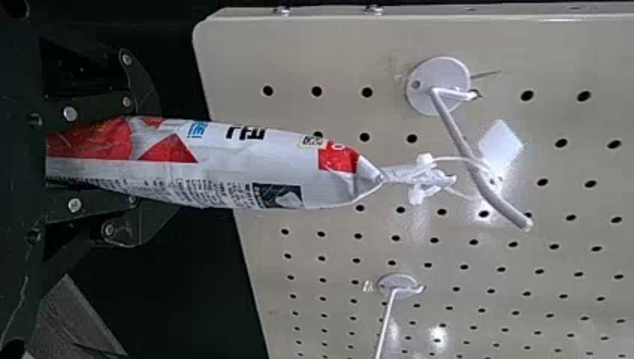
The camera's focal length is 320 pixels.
- Less than 0.1 m from the camera: is that where the surface at 524,253 is?
- no
- From where this photo was taken, how far away is the surface at 500,103?
- about 0.181 m
- Along the optical axis, what's the offset from the surface at 435,280 to the surface at 456,332?
- about 0.042 m
- Looking at this photo, what's the depth of the surface at 374,162?
- about 0.212 m
- From the camera, how far is the surface at 162,180?
- about 0.100 m
- Estimate how far the surface at 524,253 lies from the surface at 435,280 in the physical scene.
- about 0.071 m
- Please report the distance between the lens and the surface at 407,298.
- about 0.293 m
